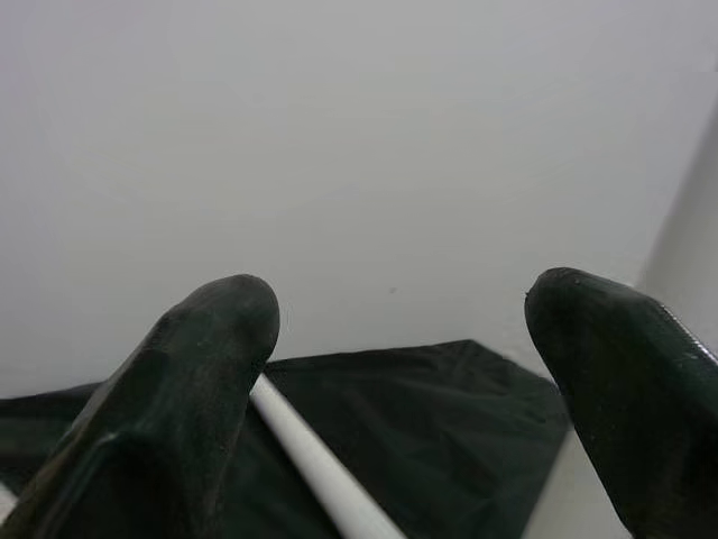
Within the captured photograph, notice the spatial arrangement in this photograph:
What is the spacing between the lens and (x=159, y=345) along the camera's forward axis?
0.066 meters

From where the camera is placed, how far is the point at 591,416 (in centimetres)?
7.8

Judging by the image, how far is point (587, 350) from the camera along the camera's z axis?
0.079 metres

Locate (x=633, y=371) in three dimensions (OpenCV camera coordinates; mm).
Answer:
(40, 15, 67)

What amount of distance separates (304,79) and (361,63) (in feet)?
0.217

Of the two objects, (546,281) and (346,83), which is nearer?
(546,281)

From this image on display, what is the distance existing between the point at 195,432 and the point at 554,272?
0.244ft

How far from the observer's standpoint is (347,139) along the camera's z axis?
49.6cm

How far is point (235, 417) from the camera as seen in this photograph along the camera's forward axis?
0.077 m

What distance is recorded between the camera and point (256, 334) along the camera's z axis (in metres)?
0.087

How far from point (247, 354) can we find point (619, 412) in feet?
0.205

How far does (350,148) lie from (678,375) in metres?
0.467

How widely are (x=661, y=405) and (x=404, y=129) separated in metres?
0.496

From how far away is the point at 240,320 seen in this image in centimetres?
8.2

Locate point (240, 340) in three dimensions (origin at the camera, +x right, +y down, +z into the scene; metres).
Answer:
(-0.022, 0.013, 0.080)

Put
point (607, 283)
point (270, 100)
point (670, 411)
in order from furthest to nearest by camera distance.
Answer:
1. point (270, 100)
2. point (607, 283)
3. point (670, 411)

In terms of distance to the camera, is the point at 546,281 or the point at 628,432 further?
the point at 546,281

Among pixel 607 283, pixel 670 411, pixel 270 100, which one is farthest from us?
pixel 270 100

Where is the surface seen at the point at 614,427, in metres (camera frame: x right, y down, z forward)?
(0.040, 0.025, 0.072)

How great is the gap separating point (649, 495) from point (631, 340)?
0.073ft

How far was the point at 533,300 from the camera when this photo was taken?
0.324 feet

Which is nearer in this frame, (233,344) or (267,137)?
(233,344)

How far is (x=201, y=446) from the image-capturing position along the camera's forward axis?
65 millimetres
